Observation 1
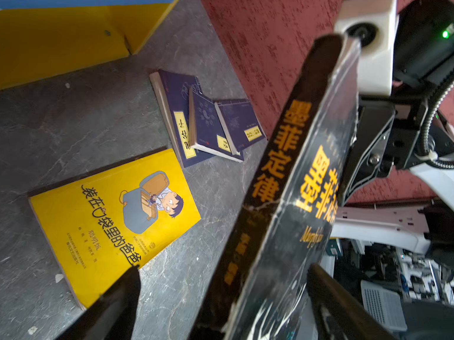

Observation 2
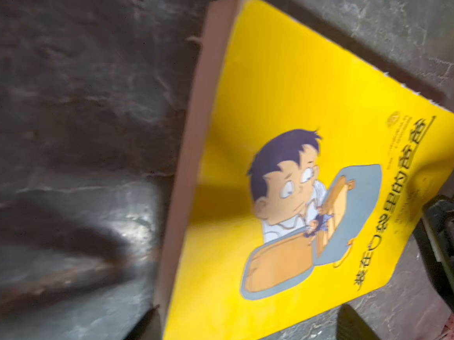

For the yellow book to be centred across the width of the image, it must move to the left.
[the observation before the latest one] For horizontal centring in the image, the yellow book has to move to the right.
